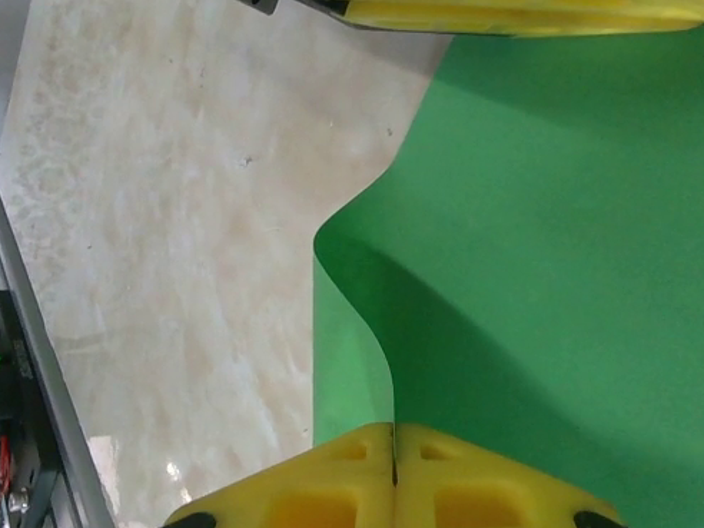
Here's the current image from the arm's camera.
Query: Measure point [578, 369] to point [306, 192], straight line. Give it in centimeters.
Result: 9.7 centimeters
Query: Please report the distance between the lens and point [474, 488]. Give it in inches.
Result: 2.8 inches
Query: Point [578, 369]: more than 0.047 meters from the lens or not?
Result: yes
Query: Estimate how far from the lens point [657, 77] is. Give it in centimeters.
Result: 9.4 centimeters
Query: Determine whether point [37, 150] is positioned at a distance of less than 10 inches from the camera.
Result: no
